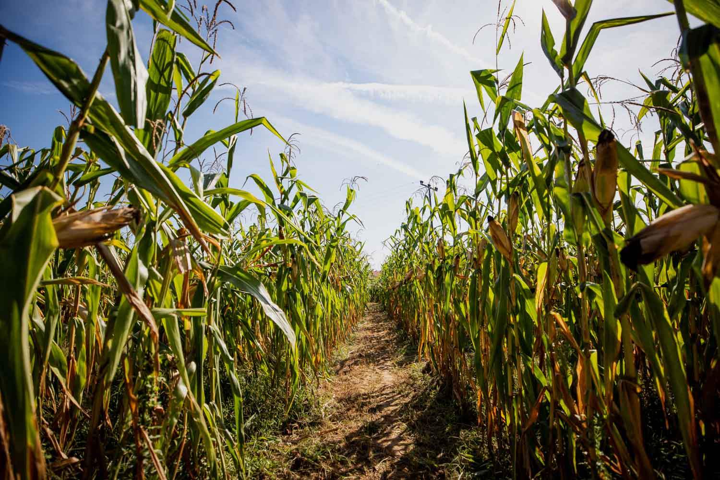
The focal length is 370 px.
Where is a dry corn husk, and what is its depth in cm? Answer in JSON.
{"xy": [606, 174], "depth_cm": 94.8}
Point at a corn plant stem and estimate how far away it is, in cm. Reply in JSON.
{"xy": [79, 122], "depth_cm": 78.0}
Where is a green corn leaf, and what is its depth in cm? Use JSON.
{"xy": [156, 181], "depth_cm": 89.4}
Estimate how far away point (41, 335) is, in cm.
140.4
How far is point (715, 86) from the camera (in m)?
0.76
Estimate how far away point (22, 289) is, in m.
0.66
